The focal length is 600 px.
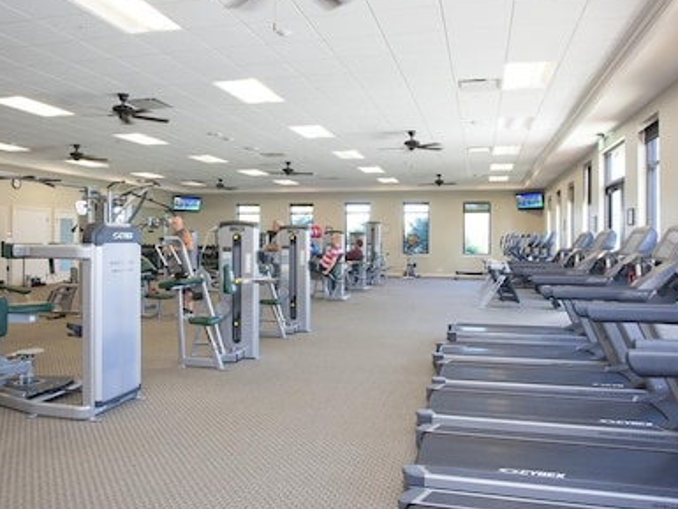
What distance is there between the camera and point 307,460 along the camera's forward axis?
132 inches

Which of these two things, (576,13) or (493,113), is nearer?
(576,13)

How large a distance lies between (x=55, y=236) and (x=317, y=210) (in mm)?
8885

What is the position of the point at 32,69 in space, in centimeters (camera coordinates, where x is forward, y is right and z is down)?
(612, -333, -200)

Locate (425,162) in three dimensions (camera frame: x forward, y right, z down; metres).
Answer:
(13.95, 1.97, -2.14)

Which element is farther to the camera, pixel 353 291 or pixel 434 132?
pixel 353 291

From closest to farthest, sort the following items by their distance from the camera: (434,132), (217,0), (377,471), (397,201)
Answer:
(377,471) → (217,0) → (434,132) → (397,201)

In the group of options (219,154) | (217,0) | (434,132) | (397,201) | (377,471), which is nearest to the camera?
(377,471)

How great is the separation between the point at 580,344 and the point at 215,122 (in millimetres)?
5941

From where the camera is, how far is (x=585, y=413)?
3.83 m

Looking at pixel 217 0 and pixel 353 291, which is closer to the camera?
pixel 217 0

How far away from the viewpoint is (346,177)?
1669 cm

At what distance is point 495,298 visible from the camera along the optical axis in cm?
1206

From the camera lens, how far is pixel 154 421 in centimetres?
393

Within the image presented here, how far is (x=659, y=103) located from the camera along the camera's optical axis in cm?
685

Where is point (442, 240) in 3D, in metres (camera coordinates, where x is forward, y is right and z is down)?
(20.07, 3.37, -0.51)

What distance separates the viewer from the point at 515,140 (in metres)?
11.1

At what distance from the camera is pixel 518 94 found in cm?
757

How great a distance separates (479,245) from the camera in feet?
65.8

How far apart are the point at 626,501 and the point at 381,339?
15.6 feet

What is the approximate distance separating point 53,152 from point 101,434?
9.79 m

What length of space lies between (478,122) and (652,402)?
20.3ft

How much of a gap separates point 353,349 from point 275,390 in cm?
186
